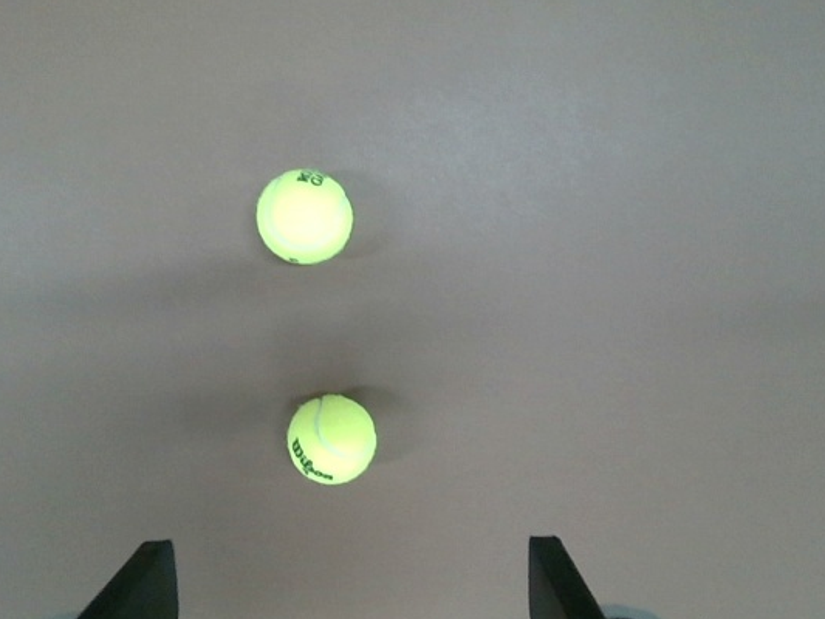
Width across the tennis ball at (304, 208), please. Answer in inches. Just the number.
2.6
